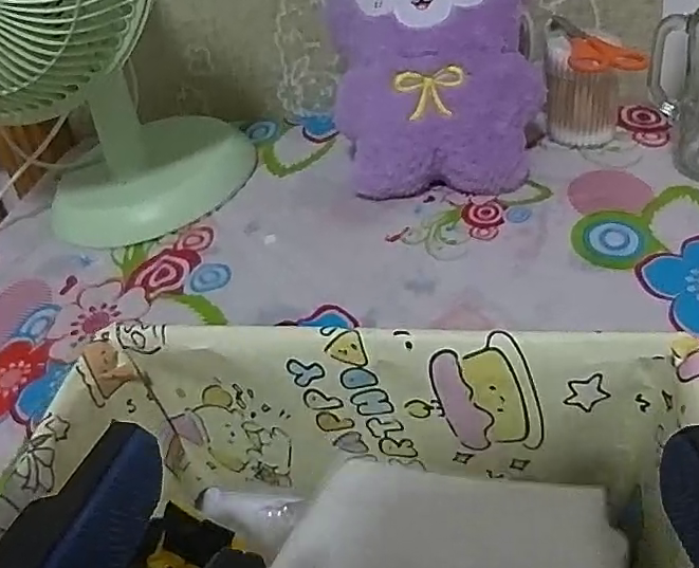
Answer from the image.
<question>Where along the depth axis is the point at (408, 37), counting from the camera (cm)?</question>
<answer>38.6 cm</answer>
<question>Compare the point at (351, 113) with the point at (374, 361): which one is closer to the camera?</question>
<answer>The point at (374, 361)</answer>
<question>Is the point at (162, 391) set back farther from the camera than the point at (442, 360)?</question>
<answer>Yes</answer>
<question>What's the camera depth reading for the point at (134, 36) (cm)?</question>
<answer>34.5 cm</answer>
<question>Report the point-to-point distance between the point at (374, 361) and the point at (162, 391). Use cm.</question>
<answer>8.2 cm</answer>
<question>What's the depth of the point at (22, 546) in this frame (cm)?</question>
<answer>7.8 cm</answer>
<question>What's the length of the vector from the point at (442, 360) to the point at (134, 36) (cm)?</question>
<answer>27.4 cm</answer>
